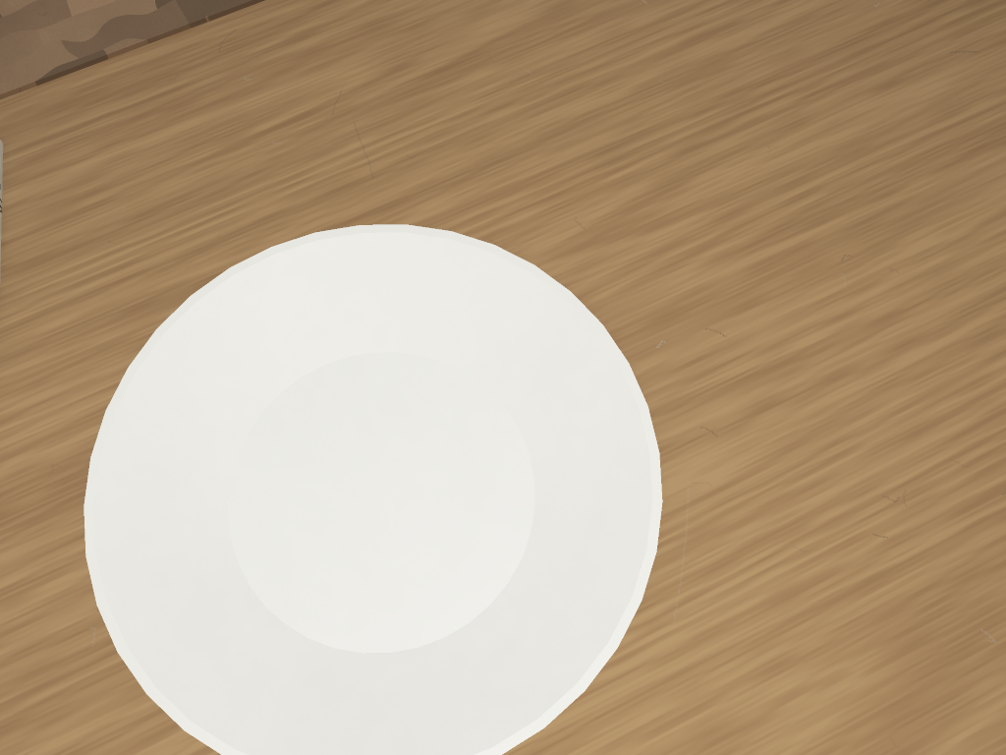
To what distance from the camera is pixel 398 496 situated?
0.33 meters

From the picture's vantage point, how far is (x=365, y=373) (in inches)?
13.39

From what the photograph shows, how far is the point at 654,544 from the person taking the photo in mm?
299

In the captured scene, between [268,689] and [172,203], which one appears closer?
[268,689]

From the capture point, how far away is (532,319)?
1.089 feet

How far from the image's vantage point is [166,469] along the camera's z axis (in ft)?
1.05

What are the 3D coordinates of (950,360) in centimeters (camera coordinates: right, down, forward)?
(15.4, -0.6, 34.5)

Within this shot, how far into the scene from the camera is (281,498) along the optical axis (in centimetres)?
32.5

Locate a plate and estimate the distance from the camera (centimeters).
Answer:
(373, 499), 32.5 centimeters

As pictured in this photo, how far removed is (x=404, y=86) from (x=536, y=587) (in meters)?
0.20

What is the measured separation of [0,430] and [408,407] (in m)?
0.14

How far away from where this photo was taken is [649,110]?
14.97 inches

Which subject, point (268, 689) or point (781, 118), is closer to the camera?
point (268, 689)

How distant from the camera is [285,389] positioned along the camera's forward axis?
0.34 meters

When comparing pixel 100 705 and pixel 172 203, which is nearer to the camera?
pixel 100 705

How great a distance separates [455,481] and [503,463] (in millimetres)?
17

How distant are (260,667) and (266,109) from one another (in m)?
0.21

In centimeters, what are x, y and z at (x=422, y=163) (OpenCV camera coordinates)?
(-3.0, -8.0, 37.3)
